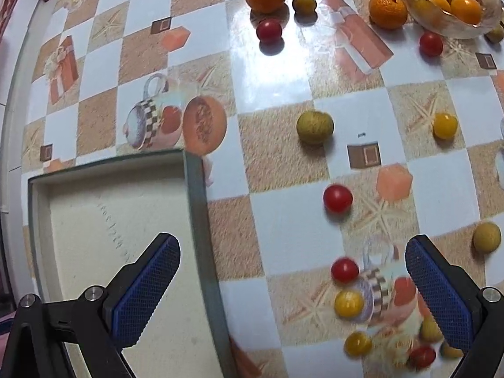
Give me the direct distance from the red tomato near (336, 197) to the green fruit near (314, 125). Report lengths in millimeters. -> The distance from the red tomato near (336, 197) to the green fruit near (314, 125) is 53 millimeters.
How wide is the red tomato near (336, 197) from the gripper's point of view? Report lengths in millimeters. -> The width of the red tomato near (336, 197) is 21 millimeters.
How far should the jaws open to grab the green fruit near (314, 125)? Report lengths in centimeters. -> To fit around the green fruit near (314, 125), the fingers should spread 2.7 centimeters.
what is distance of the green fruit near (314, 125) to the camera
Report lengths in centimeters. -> The distance from the camera to the green fruit near (314, 125) is 19.3 centimeters.
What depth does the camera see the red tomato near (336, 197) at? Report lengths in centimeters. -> In camera coordinates, the red tomato near (336, 197) has a depth of 18.9 centimeters.
